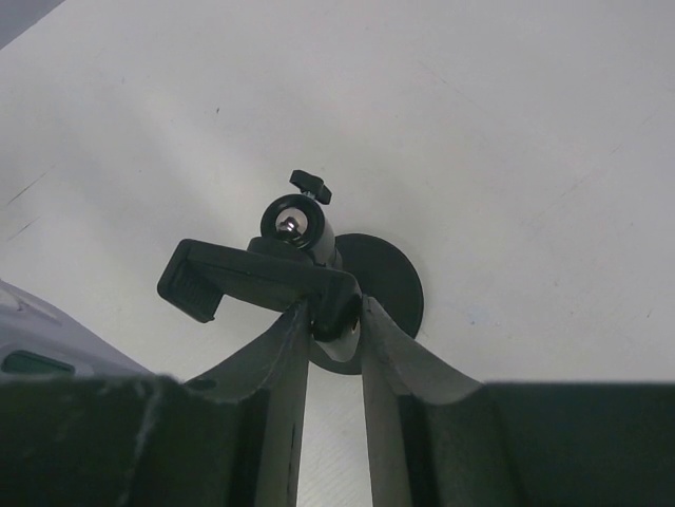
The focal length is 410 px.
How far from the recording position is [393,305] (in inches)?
12.66

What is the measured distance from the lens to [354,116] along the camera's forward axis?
1.278 feet

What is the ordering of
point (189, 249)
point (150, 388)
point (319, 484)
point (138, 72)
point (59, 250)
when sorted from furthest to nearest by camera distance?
1. point (138, 72)
2. point (59, 250)
3. point (319, 484)
4. point (189, 249)
5. point (150, 388)

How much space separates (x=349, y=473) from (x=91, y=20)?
22.72 inches

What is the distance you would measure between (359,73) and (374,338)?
363mm

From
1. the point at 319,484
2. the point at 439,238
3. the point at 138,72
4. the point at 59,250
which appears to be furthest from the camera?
the point at 138,72

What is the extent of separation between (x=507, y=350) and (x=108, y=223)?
1.241 ft

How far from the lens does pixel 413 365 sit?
3.37 inches

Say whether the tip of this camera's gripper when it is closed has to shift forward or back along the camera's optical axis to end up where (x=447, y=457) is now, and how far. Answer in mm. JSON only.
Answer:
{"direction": "back", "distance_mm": 104}

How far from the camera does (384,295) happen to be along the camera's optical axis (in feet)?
1.066

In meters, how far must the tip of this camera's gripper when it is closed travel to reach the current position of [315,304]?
0.012

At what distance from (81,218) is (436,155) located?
34.9 cm

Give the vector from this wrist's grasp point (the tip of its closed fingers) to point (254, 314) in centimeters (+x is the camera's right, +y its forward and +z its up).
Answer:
(-6.9, 19.7, -2.9)

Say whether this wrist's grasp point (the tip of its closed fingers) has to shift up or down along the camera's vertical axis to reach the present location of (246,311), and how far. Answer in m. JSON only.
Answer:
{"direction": "down", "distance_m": 0.026}

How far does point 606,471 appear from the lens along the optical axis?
30 mm

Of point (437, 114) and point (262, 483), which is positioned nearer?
point (262, 483)

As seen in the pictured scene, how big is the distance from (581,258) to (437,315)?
0.395 feet

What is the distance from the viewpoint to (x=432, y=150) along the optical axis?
366 millimetres

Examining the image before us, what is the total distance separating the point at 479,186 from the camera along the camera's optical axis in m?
0.349

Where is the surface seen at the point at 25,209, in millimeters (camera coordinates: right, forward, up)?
(-324, 422, 51)

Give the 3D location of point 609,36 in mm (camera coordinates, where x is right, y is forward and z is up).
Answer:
(248, 374, 204)

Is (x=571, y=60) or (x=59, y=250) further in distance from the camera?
(x=59, y=250)

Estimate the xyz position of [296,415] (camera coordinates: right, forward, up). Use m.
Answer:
(-0.011, 0.107, -0.041)

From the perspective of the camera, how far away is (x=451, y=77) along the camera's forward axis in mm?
386

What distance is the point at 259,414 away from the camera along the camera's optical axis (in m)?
0.061
